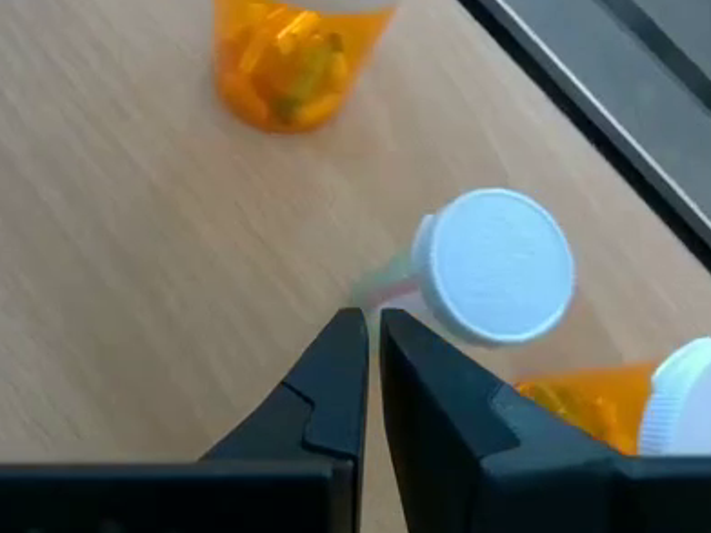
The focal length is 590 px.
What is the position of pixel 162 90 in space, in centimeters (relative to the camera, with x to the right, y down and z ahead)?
(-5.1, -4.6, 15.0)

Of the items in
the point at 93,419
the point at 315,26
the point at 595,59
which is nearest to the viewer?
the point at 315,26

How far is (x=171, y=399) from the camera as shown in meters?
0.136

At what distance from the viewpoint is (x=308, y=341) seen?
0.147 metres

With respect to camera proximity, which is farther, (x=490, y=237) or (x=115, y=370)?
(x=115, y=370)

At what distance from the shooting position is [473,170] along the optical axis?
169 mm

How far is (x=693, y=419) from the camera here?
0.093m

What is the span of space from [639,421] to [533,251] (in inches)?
1.39

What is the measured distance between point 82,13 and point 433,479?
0.144 m

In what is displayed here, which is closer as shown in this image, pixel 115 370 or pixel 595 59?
pixel 115 370

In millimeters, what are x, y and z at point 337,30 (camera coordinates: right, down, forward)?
(-4, -45, 110)

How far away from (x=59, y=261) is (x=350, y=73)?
81mm

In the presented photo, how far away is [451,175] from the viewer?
6.56 inches

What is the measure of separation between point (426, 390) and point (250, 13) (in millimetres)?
78

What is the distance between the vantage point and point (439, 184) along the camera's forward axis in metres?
0.165

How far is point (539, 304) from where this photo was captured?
96 mm

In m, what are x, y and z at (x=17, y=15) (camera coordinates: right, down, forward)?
(-0.087, -0.065, 0.144)

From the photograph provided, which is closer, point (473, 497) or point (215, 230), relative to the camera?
point (473, 497)

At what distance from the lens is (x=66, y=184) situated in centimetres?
13.9

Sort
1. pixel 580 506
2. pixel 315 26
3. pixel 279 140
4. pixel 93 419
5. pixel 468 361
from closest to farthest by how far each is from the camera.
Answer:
pixel 580 506 → pixel 468 361 → pixel 315 26 → pixel 93 419 → pixel 279 140

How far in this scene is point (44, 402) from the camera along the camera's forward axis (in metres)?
0.128

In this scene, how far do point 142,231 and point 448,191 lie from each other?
0.269 feet

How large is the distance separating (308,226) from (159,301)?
1.63 inches
